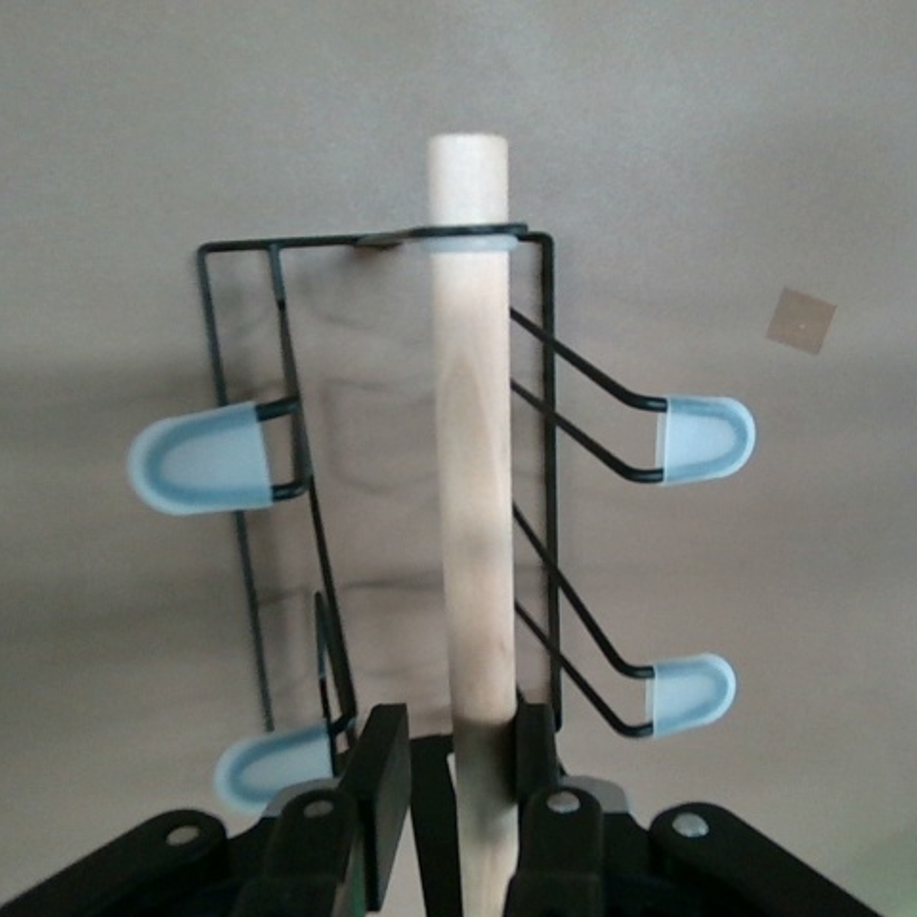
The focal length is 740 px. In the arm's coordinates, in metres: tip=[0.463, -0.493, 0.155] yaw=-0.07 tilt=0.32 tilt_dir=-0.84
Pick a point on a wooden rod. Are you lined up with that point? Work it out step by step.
Wooden rod: pixel (467, 161)
Going straight down, the gripper lands at: (462, 746)
Gap right in the image ~ 0.005 m
Gap up in the image ~ 0.120 m
Image right, in the arm's axes = (cos(yaw), sin(yaw)) = (cos(-0.07), sin(-0.07)) = (0.998, -0.070)
Image up, in the arm's axes = (-sin(yaw), cos(yaw)) = (0.070, 0.998)
Move = gap right * image right + gap up * image up = 0.005 * (0.998, -0.070) + 0.120 * (0.070, 0.998) = (0.013, 0.119) m
Goal = tip + move = (0.463, -0.493) + (0.013, 0.119) = (0.476, -0.374) m
Length of the move = sqrt(0.013**2 + 0.119**2) = 0.120 m
Lined up (within 0.02 m)? 0.120 >= 0.02, so no
